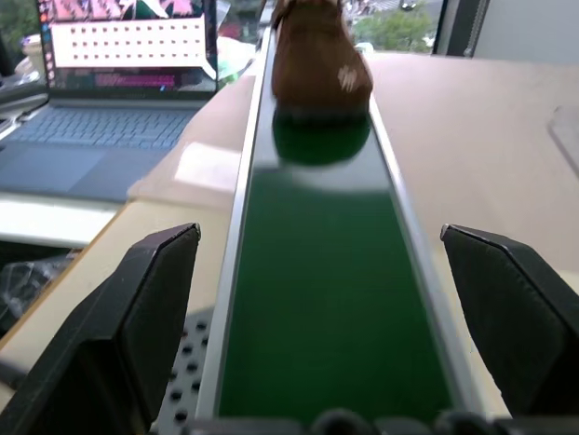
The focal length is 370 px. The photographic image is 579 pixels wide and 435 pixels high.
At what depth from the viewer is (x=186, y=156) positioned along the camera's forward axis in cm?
34.3

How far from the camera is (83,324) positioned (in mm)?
61

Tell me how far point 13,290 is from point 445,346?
868mm

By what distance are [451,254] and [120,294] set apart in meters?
0.083

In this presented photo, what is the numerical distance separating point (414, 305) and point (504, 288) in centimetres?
5.7

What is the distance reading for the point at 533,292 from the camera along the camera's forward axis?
0.068 m

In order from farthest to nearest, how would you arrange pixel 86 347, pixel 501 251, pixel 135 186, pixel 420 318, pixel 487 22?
pixel 487 22
pixel 135 186
pixel 420 318
pixel 501 251
pixel 86 347

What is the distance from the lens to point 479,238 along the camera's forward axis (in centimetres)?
8.7

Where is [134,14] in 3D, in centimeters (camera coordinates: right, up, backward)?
(-23.8, 31.3, -56.0)

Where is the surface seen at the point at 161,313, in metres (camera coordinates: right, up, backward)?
(-0.026, -0.019, -0.074)

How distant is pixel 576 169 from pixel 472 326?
1.011 ft

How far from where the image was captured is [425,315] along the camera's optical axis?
0.128m

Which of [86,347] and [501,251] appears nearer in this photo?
[86,347]

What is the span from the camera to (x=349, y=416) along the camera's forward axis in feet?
0.176

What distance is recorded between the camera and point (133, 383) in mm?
63

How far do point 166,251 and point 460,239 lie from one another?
0.243 ft

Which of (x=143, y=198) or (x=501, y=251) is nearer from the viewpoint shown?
(x=501, y=251)

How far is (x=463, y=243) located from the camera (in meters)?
0.095

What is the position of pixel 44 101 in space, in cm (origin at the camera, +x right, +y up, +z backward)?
(-45.9, 21.9, -68.2)

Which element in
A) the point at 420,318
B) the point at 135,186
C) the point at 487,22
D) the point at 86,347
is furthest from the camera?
the point at 487,22

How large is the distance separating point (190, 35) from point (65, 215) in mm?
321

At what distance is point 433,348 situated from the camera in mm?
120
